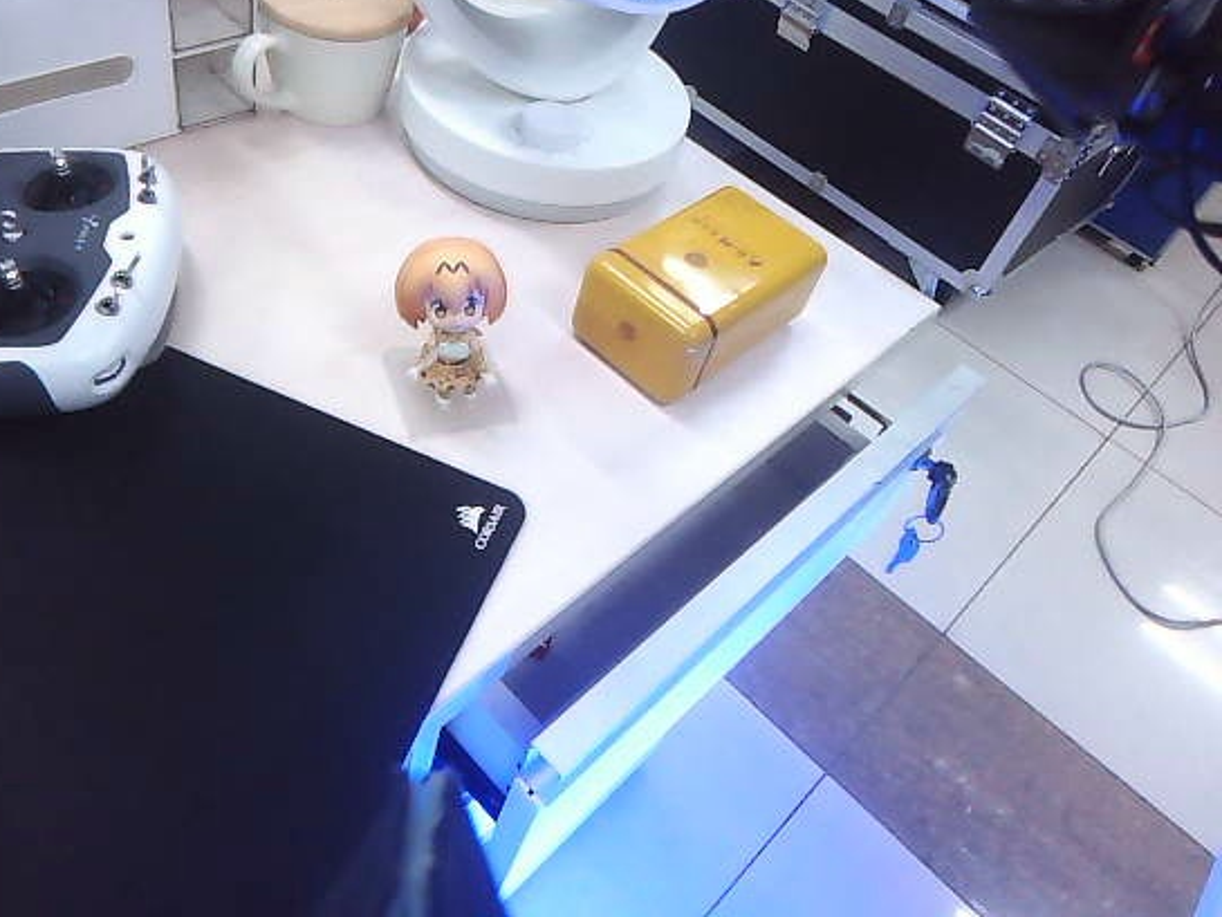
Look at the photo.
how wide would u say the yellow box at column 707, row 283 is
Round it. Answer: 9 cm
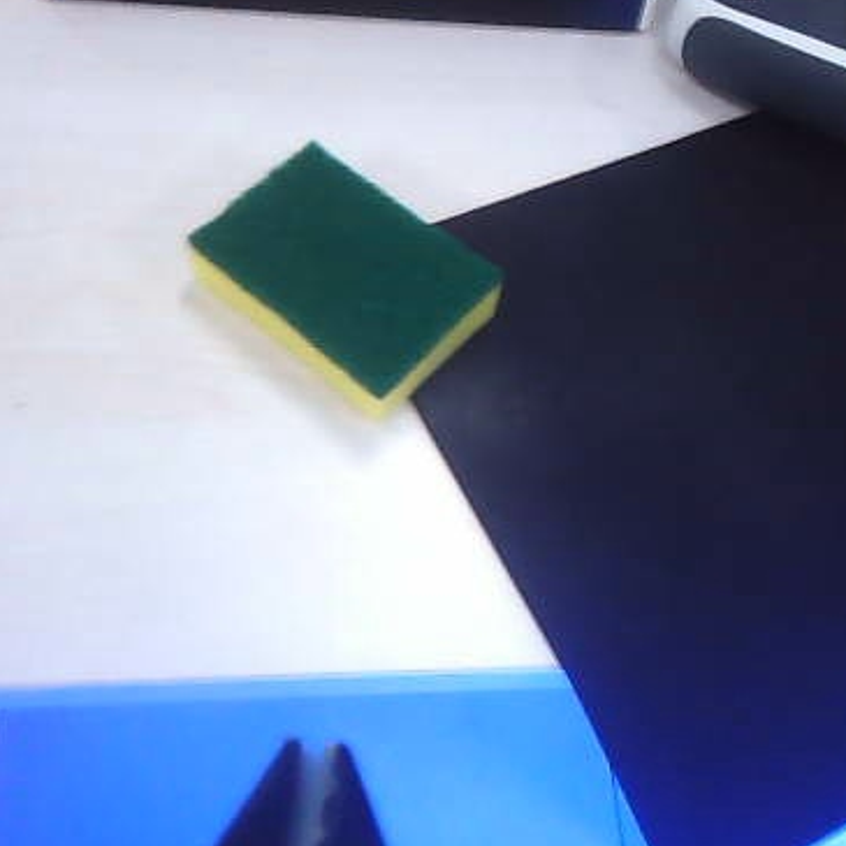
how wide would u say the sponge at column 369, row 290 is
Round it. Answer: 7 cm
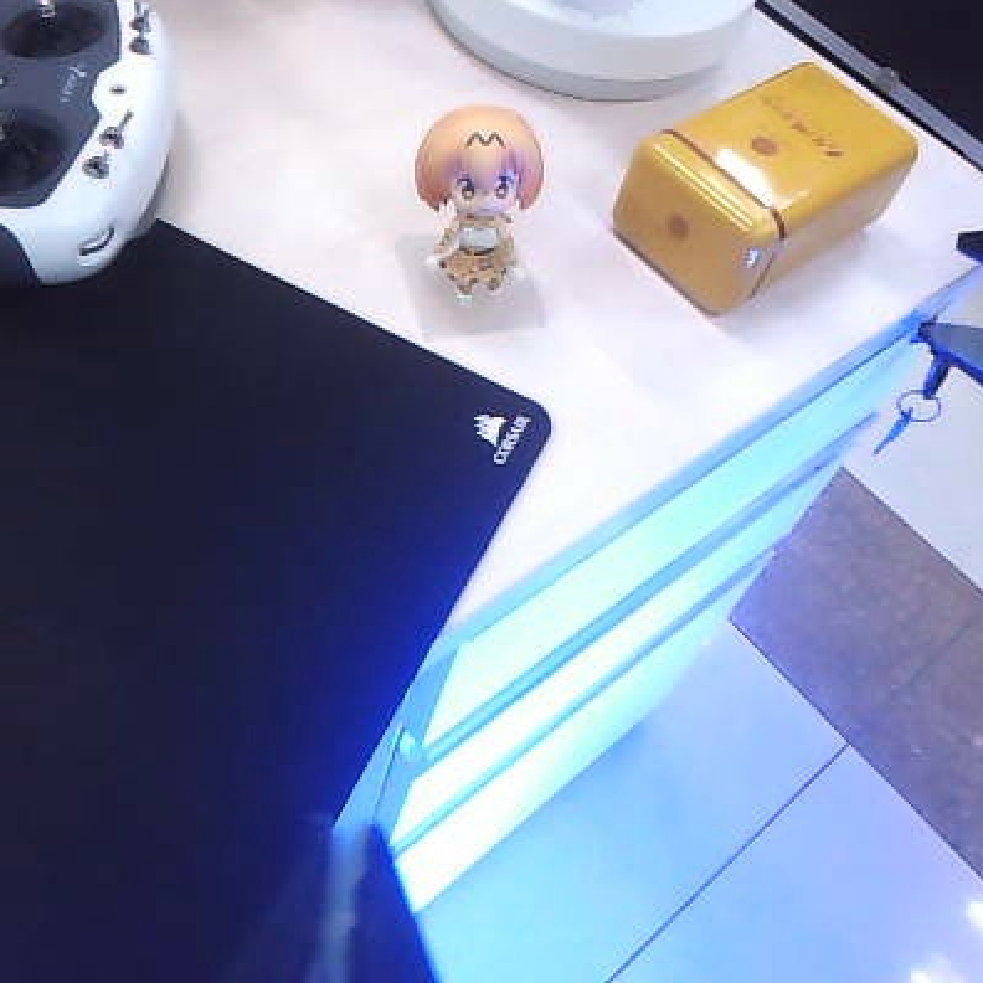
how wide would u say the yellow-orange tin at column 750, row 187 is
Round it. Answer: 9 cm
